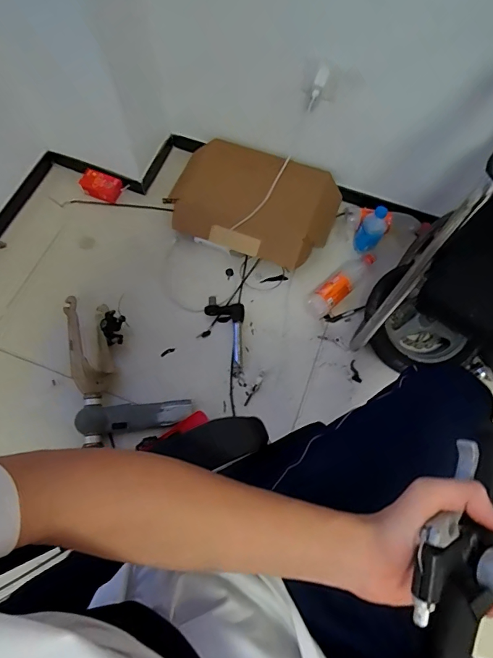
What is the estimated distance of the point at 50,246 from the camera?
1.156 m

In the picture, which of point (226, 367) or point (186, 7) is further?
point (226, 367)

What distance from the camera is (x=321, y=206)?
1.138m

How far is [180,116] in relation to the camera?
1.145 metres

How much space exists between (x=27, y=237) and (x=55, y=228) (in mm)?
78

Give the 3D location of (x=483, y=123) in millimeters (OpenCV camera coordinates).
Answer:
(558, -482, 984)

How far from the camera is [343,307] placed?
3.668ft

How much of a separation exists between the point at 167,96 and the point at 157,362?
0.661 m

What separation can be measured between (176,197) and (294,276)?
41.0cm

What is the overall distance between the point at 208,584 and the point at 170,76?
3.317 feet

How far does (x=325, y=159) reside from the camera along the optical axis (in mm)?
1216

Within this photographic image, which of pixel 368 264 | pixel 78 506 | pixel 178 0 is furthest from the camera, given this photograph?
pixel 368 264

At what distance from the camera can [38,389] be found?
1.030m

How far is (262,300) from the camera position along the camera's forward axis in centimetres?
113.0

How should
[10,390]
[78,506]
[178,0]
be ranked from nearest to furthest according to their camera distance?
[78,506], [178,0], [10,390]

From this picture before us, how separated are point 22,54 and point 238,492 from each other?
81.9 cm

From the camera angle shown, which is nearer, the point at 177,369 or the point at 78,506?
the point at 78,506

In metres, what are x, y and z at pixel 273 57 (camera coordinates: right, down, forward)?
(0.066, -0.664, 1.025)

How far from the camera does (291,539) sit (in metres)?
0.300

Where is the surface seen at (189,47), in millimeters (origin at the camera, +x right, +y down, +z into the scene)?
(-121, -601, 892)

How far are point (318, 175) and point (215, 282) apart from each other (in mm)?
397

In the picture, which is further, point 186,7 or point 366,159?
point 366,159

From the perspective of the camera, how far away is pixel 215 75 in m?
1.032
